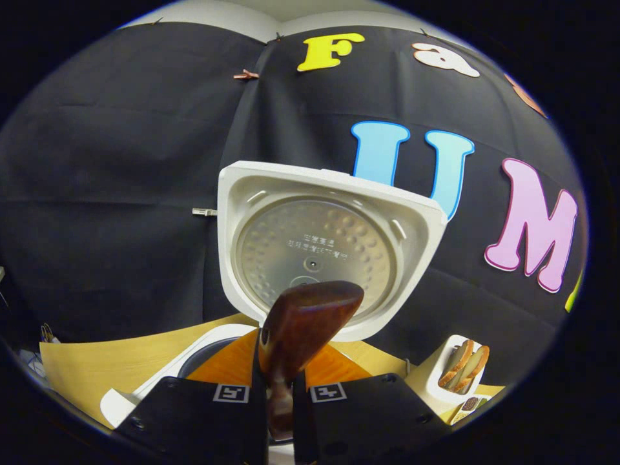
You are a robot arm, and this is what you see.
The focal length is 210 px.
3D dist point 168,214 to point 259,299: 59.0 cm
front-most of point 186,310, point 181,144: point 181,144
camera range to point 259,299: 26.6 cm
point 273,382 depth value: 7.3 cm
